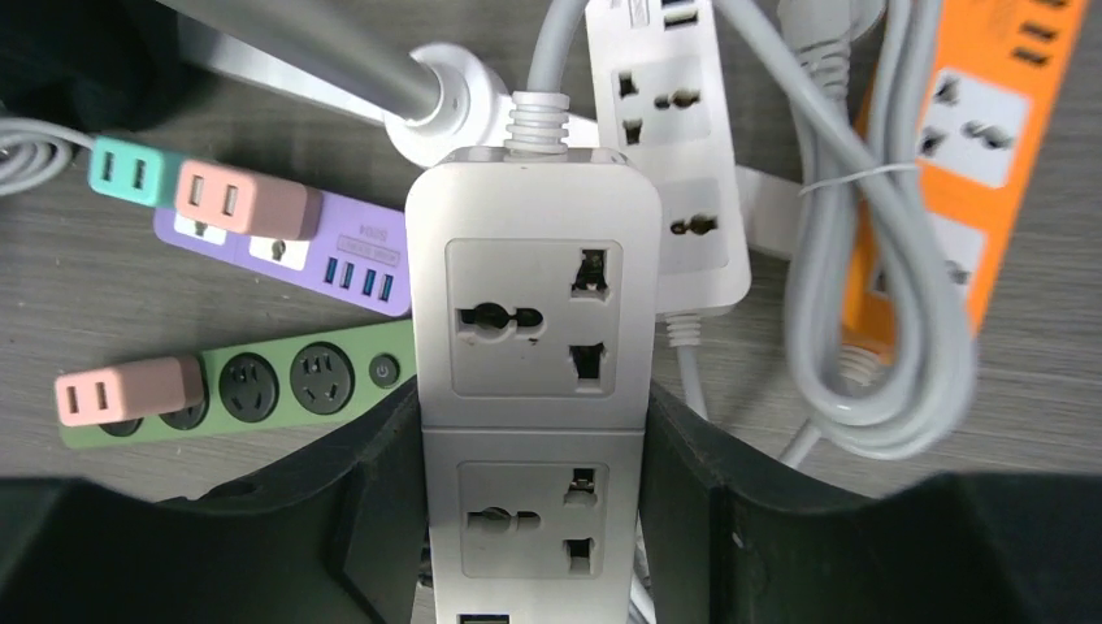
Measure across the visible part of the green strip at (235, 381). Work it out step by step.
True span ≈ 4.5 cm
Edges: (231, 347), (243, 432)
Apparent span = √((243 - 231)² + (432 - 347)²) = 86 px
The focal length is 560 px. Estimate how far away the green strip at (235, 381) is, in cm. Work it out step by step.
Depth = focal length · true span / apparent span = 560 · 4.5 / 86 = 29.3 cm
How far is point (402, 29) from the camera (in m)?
0.29
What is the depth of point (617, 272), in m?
0.11
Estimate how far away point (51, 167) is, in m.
0.34
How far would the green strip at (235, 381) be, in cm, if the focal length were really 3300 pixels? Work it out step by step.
Depth = focal length · true span / apparent span = 3300 · 4.5 / 86 = 172.7 cm
